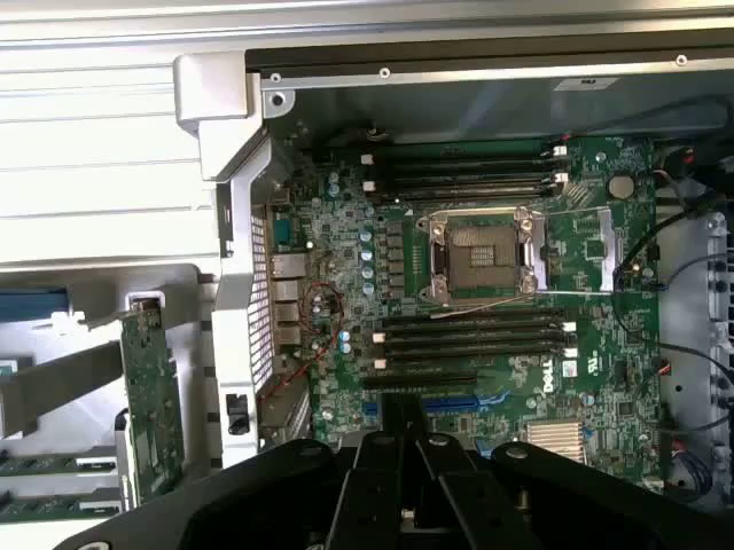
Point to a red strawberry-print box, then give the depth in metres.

I can't spot any red strawberry-print box.

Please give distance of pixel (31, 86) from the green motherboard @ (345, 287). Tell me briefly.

The 3D distance between pixel (31, 86) and the green motherboard @ (345, 287) comes to 0.315 m.

